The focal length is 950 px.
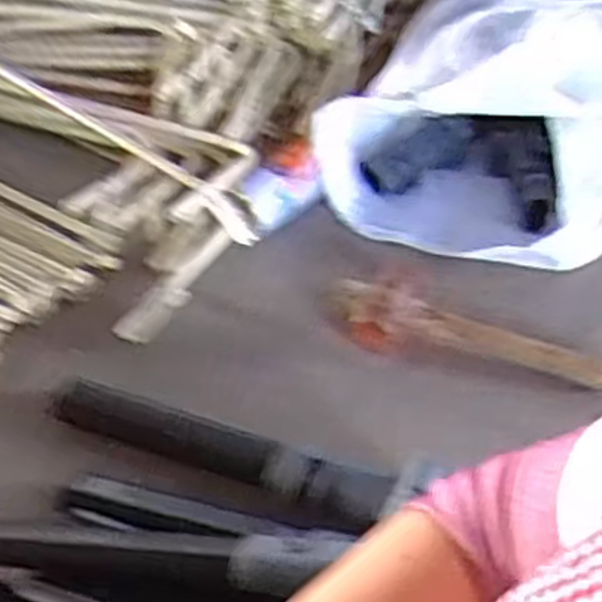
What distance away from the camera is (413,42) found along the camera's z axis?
1.172 metres

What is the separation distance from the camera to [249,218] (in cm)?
108.3

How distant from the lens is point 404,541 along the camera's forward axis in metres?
0.407

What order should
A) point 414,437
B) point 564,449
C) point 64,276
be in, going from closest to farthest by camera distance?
point 564,449 → point 414,437 → point 64,276

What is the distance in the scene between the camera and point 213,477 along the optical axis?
86.1cm

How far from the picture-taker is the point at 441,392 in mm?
934

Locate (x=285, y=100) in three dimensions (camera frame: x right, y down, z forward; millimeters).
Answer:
(-20, -265, 1297)

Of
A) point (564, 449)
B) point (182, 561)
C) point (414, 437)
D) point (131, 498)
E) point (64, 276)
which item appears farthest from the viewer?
point (64, 276)

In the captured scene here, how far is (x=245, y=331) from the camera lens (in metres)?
0.988

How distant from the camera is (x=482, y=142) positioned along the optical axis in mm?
1193

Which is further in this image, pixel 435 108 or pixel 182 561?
pixel 435 108

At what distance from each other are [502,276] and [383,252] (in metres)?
0.152

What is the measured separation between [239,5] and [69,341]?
1.741 feet

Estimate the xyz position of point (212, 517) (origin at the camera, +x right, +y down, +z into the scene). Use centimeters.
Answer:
(-7.7, 18.8, 81.5)

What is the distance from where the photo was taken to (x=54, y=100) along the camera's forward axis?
1272mm

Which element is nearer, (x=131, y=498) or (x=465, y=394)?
(x=131, y=498)

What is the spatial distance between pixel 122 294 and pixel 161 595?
39.3 cm

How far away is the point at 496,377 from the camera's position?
36.99 inches

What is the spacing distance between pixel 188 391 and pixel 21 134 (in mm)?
505

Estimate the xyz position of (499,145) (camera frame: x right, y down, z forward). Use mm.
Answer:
(249, -194, 1194)

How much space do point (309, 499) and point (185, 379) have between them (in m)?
0.196

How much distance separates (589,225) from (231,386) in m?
0.446

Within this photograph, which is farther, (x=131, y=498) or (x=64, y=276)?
(x=64, y=276)
